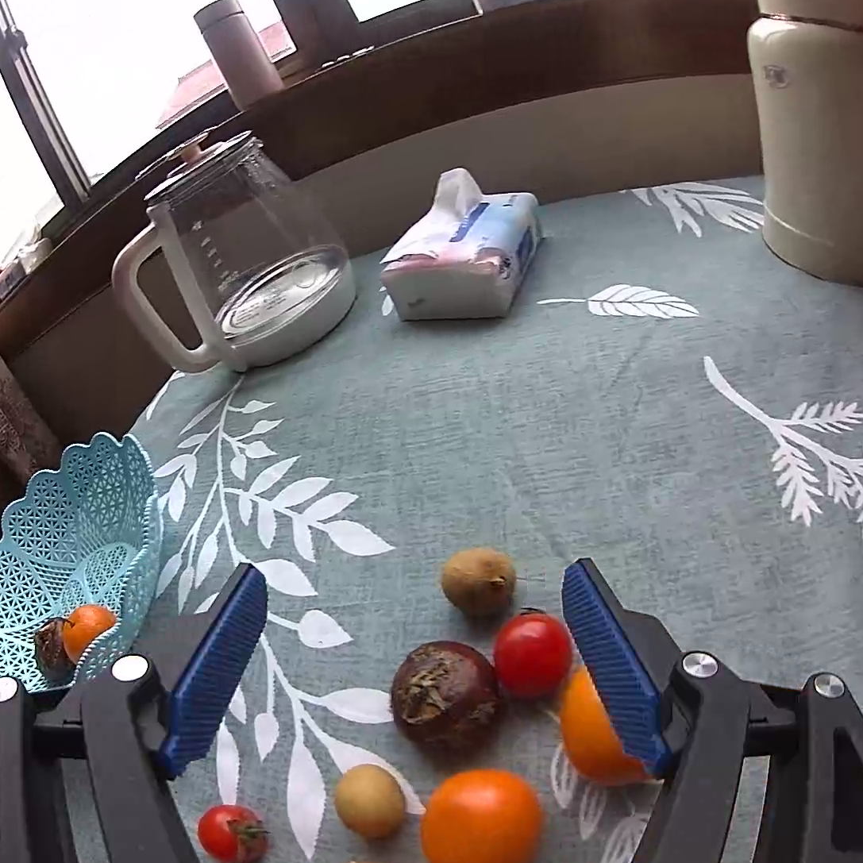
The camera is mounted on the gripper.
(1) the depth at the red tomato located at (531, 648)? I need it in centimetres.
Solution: 15.0 cm.
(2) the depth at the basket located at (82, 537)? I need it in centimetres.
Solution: 30.9 cm.
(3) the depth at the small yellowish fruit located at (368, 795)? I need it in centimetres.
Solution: 13.1 cm.
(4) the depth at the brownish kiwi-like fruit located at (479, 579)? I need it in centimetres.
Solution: 17.8 cm.
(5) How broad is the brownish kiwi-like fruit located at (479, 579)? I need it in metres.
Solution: 0.029 m.
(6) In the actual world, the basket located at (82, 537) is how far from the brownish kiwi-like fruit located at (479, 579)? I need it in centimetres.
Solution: 31.1 cm.
